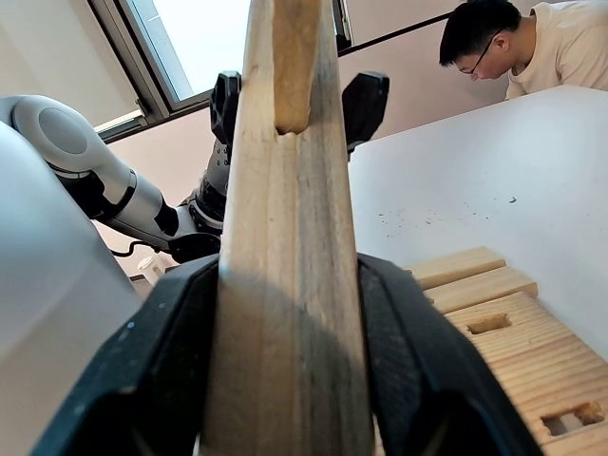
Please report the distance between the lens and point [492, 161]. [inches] It's 20.1 inches away.
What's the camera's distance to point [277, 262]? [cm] 8.3 centimeters, roughly.
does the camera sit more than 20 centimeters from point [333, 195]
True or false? false
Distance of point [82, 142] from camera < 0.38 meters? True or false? true
